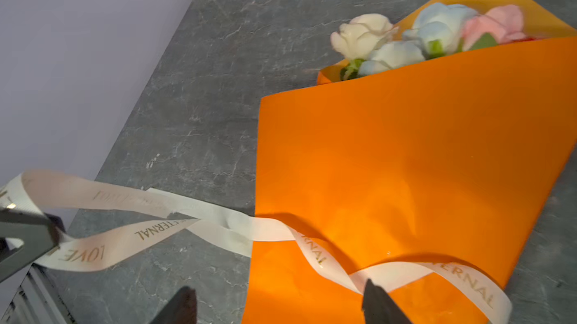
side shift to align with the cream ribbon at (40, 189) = left by 148 mm
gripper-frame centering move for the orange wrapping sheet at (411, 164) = right by 131 mm and down by 51 mm
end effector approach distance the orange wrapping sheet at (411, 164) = 170 mm
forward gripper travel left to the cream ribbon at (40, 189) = 83 mm
